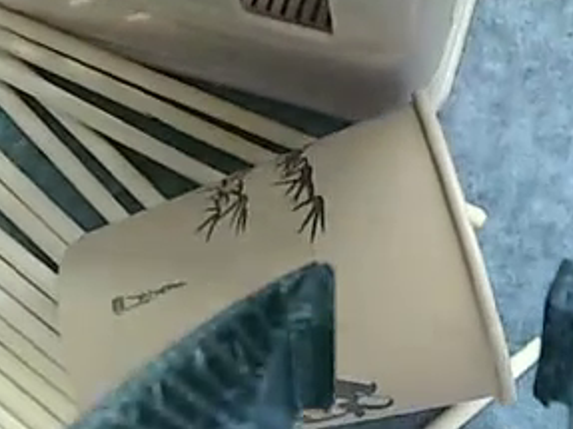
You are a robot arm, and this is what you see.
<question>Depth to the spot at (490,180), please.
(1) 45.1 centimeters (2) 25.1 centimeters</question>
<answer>2</answer>
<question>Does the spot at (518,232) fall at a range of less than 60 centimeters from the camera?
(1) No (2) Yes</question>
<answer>2</answer>
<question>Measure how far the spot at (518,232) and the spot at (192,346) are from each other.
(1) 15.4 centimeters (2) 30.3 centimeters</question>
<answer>1</answer>
